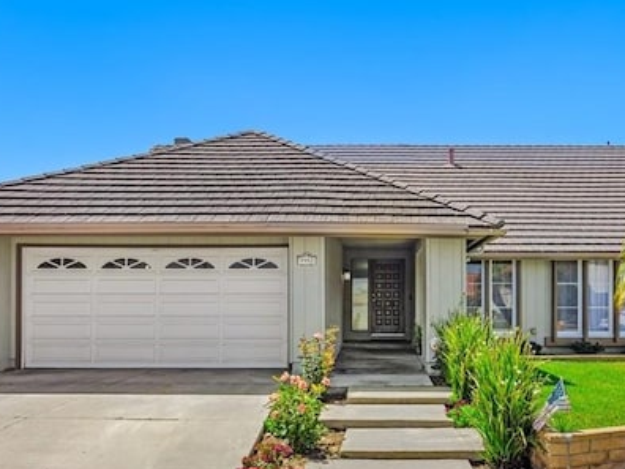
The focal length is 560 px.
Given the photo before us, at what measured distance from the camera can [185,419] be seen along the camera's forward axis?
751cm

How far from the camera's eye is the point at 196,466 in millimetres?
5956

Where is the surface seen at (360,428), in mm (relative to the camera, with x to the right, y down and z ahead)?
(634, 2479, 7214)

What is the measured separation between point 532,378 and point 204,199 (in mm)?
7061

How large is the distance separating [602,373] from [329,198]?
19.7 feet

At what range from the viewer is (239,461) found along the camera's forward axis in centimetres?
603

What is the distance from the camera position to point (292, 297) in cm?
1029

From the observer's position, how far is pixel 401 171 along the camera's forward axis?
730 inches

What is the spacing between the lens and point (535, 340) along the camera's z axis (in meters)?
14.1

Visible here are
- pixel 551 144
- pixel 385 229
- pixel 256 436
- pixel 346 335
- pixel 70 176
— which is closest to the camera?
pixel 256 436

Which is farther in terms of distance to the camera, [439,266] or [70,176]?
[70,176]

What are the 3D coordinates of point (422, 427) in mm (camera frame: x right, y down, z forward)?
(1415, 2460, 7117)

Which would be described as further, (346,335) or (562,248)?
(346,335)

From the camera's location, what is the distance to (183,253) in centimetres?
1112

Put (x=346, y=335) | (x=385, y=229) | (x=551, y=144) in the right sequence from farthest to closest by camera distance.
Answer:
(x=551, y=144) → (x=346, y=335) → (x=385, y=229)

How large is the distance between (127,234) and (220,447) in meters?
5.34

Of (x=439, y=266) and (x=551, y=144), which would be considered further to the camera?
(x=551, y=144)

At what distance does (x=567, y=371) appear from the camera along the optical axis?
1012 centimetres

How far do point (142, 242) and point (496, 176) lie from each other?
11.5 m

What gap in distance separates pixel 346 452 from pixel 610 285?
1080 centimetres

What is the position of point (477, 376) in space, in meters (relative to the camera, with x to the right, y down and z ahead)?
(2.03, 1.74, 6.72)

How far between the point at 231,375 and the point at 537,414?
234 inches

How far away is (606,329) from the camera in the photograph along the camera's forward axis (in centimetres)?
1400
